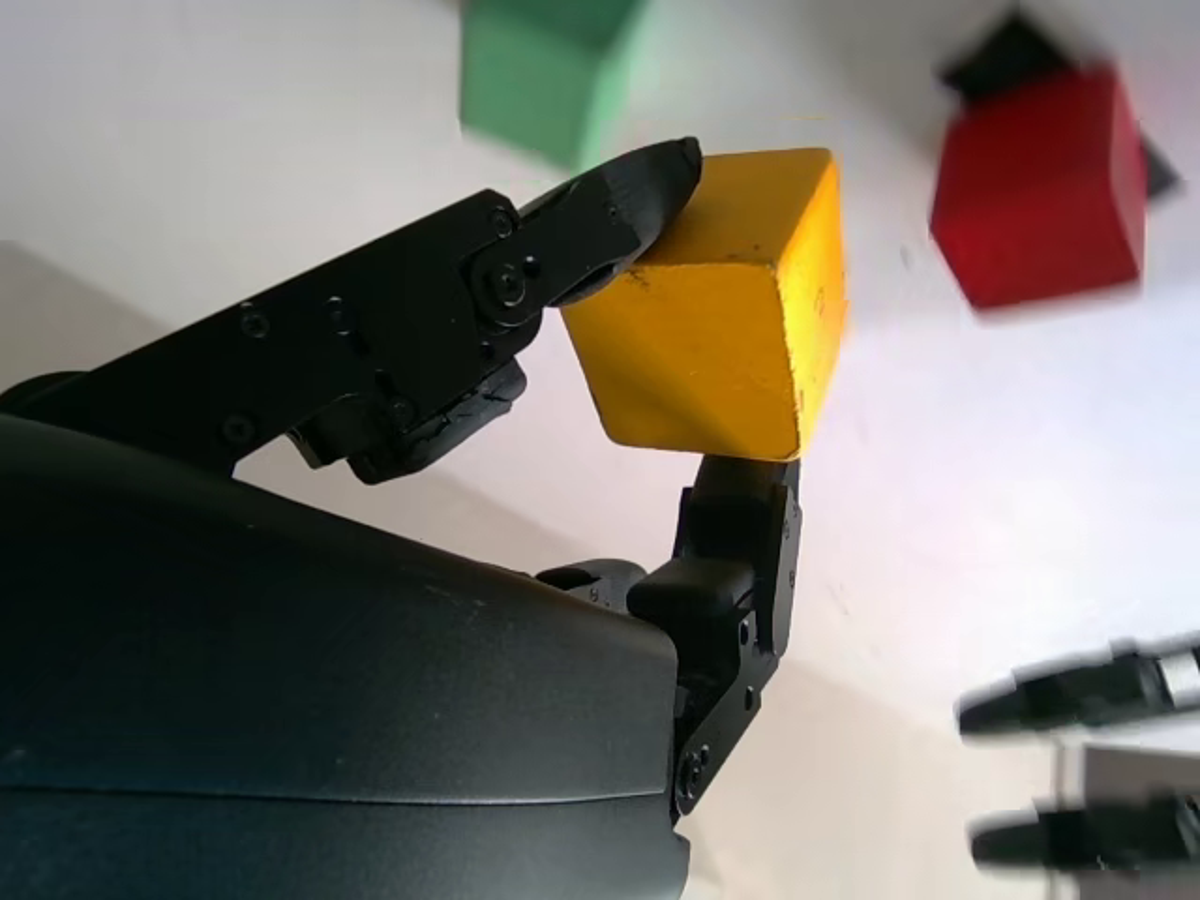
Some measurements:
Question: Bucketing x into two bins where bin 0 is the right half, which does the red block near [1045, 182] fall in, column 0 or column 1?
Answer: column 0

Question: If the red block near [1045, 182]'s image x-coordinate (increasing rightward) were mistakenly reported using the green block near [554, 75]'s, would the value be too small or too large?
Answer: too small

